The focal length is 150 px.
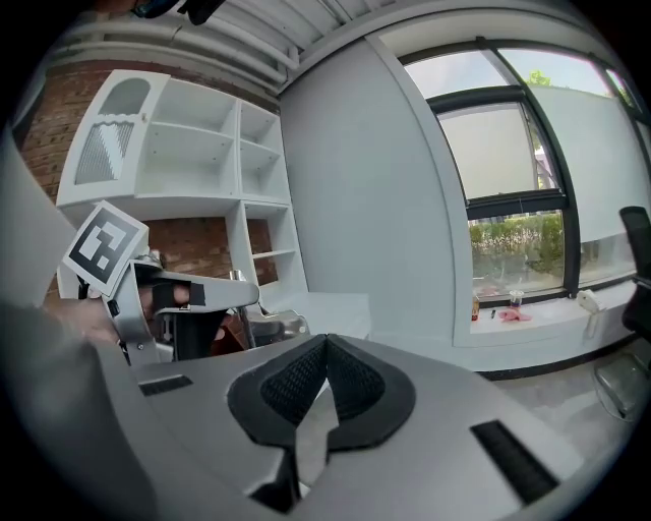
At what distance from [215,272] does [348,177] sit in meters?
0.960

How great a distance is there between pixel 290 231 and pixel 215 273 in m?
0.480

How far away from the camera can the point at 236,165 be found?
57.4 centimetres

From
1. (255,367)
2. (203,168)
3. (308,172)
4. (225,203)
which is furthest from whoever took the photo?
(308,172)

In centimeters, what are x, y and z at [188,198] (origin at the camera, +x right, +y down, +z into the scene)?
(-51.7, -22.4, 43.6)

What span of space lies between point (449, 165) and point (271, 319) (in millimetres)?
1000

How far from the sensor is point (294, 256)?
2.749 ft

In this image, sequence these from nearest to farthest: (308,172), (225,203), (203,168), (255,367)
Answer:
(255,367), (225,203), (203,168), (308,172)

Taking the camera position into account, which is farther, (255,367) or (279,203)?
(279,203)

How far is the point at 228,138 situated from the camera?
541 mm

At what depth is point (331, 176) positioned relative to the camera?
0.946m

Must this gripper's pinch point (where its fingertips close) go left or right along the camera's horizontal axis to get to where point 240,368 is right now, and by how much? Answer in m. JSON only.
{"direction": "left", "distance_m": 0.034}

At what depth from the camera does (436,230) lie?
2.289ft

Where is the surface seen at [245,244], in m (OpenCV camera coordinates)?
(-0.351, -0.062, 0.614)

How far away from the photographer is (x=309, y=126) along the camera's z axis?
970 mm

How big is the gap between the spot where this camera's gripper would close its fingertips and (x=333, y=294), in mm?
678

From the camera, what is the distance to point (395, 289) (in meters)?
0.849

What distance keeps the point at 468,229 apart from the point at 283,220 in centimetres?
99.6

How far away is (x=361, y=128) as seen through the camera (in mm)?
795

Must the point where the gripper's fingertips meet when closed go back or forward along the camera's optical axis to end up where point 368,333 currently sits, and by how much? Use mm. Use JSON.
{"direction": "forward", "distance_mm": 526}

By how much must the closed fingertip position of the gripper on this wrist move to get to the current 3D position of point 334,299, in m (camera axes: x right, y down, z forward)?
(0.039, 0.139, 0.601)

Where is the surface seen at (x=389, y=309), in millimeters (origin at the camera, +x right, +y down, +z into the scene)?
(380, 313, 882)

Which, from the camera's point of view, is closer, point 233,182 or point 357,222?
point 233,182

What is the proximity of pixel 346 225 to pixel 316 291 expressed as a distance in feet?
1.736

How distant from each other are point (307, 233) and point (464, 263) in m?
0.988

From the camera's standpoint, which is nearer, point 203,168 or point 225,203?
point 225,203

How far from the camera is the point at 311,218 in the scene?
3.498 feet
